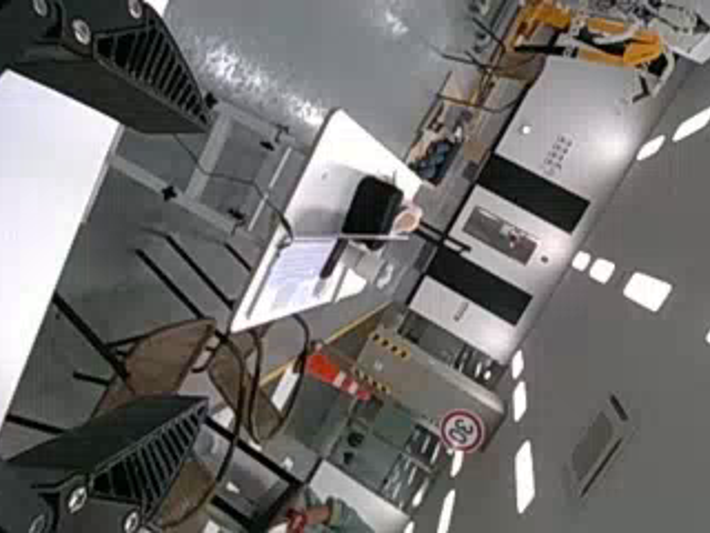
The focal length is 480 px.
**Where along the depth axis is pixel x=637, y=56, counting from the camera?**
Somewhere near 5.15 metres.

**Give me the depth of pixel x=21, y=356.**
Roughly 0.56 metres.

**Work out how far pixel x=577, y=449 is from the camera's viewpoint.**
Looks like 4.24 metres.

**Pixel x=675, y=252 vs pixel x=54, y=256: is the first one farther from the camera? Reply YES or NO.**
YES

